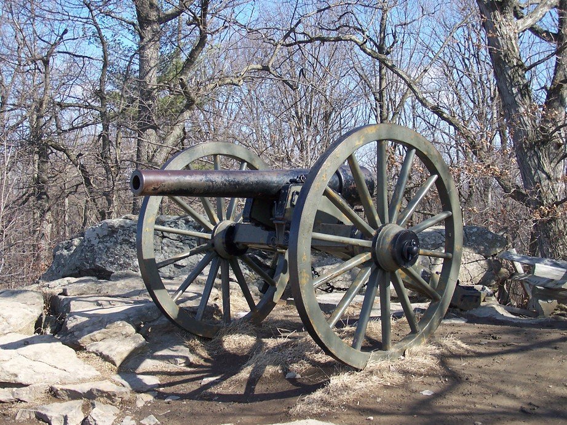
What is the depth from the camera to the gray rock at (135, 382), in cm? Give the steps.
Opposite edges: (111, 379), (160, 384)
Actual span across the view ≈ 38.7 cm
Span in the image = √((160 - 111)² + (384 - 379)²) = 49 px
Focal length ≈ 560 px
Depth = focal length · actual span / span in the image = 560 · 38.7 / 49 = 442.3 cm
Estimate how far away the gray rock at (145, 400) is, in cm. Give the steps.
Opposite edges: (135, 404), (153, 395)
Actual span across the view ≈ 15.3 cm
Span in the image = √((153 - 135)² + (404 - 395)²) = 20 px
Depth = focal length · actual span / span in the image = 560 · 15.3 / 20 = 428.4 cm
